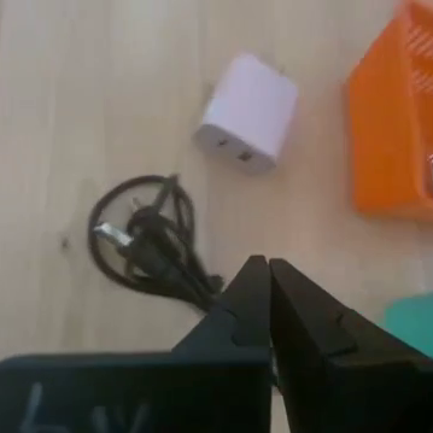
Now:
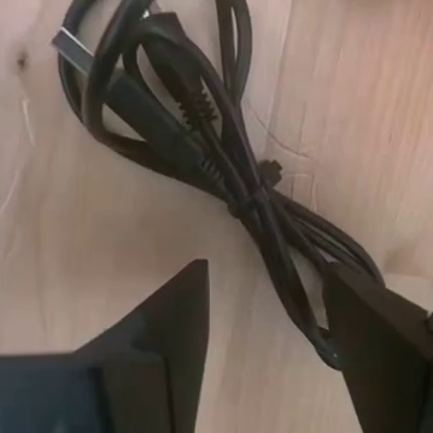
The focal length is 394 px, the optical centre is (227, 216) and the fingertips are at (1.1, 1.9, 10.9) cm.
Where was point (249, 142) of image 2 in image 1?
[203, 267]
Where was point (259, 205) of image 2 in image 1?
[216, 301]
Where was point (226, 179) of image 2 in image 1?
[194, 287]
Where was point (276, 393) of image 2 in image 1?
out of view
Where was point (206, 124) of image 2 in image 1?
[177, 261]
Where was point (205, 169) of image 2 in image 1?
[183, 284]
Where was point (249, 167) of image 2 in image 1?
[206, 279]
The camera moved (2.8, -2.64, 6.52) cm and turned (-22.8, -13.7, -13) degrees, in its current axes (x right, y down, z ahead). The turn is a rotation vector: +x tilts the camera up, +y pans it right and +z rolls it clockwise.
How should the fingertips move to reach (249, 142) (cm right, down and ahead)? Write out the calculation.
Same point in image 1: (203, 267)
Lens distortion: small
Corrected for the turn = (203, 267) rotated by (22.8, 13.7, 13) degrees = (306, 112)
Parallax in x = 306 - 249 = 57 px
Pixels from centre = 306 - 227 = 79 px
Depth = (focal length · move right - pixels from centre · move ahead) / parallax = (394 · 2.8 - 79 · 6.52) / 57 = (1103.2 - 515.08) / 57 = 588.12 / 57 = 10.3 cm
Right of the camera = (x - centre x) · depth / focal length = (249 - 227) · 10.3 / 394 = 0.6 cm
Down from the camera = (y - centre y) · depth / focal length = (142 - 216) · 10.3 / 394 = -1.9 cm
From the fingertips = (right, down, depth) - fingertips = (0.6, -1.9, 10.3) - (1.1, 1.9, 10.9) = (-0.5, -3.8, -0.6) cm
Would closing now pinch that exact spot? no
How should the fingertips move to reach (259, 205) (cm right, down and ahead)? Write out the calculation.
Same point in image 1: (216, 301)
Lens distortion: small
Corrected for the turn = (216, 301) rotated by (22.8, 13.7, 13) degrees = (311, 149)
Parallax in y = 149 - 205 = -56 px
Pixels from centre = 149 - 216 = -67 px
Depth = (focal length · move down - pixels from centre · move ahead) / parallax = (394 · (-2.64) - (-67) · 6.52) / (-56) = (-1040.16 - (-436.84)) / (-56) = -603.32 / (-56) = 10.8 cm
Right of the camera = (x - centre x) · depth / focal length = (259 - 227) · 10.8 / 394 = 0.9 cm
Down from the camera = (y - centre y) · depth / focal length = (205 - 216) · 10.8 / 394 = -0.3 cm
From the fingertips = (right, down, depth) - fingertips = (0.9, -0.3, 10.8) - (1.1, 1.9, 10.9) = (-0.2, -2.2, -0.1) cm
Would closing now pinch that exact spot? no
